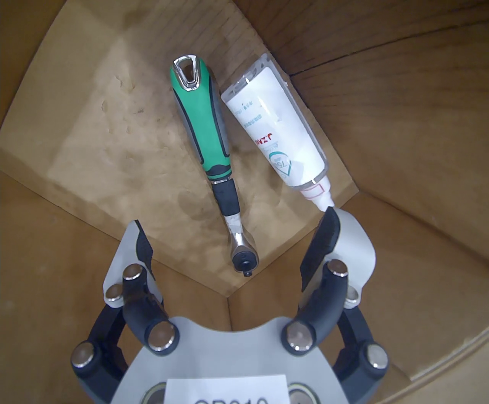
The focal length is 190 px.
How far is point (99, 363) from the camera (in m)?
0.059
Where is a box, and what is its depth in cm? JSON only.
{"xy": [400, 134], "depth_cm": 9.5}
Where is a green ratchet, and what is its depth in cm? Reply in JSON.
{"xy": [203, 126], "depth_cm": 13.1}
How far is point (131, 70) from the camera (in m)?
0.127
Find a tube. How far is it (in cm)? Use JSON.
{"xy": [275, 126], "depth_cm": 12.6}
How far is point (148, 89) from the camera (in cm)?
13.4
